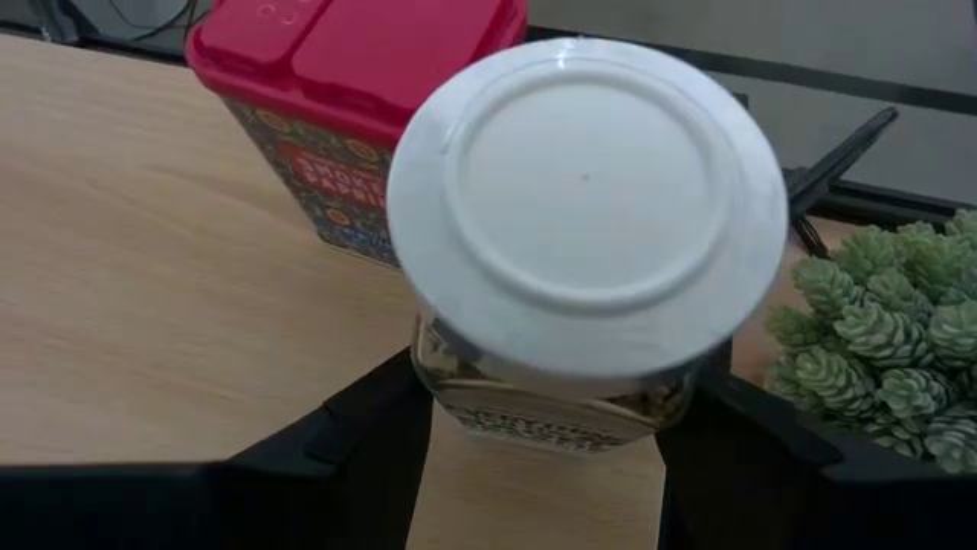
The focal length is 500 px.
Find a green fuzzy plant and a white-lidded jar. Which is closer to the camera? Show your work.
Green fuzzy plant: pixel (884, 330), depth ≈ 18.4 cm
White-lidded jar: pixel (588, 199), depth ≈ 6.0 cm
Depths: 6.0 < 18.4
Closer to the camera: white-lidded jar
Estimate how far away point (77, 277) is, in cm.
17.4
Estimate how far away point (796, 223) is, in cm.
32.4
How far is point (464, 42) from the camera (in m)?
0.101
